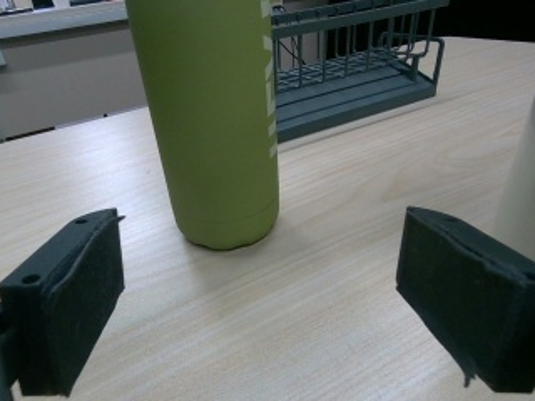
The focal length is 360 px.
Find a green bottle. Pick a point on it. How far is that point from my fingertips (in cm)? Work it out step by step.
Where the fingertips would meet: pixel (263, 224), depth ≈ 11.4 cm
Green bottle: pixel (201, 39), depth ≈ 16.2 cm
Forward = object depth - fingertip depth = 16.2 - 11.4 = 4.8 cm
Right of the fingertips ≈ -2.3 cm
Down from the fingertips ≈ -8.0 cm
Straight-line distance = sqrt(forward^2 + right^2 + down^2) = sqrt(4.8^2 + (-2.3)^2 + (-8.0)^2) = 9.6 cm
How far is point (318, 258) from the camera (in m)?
0.216
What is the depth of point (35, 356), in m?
0.066
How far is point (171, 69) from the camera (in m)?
0.171
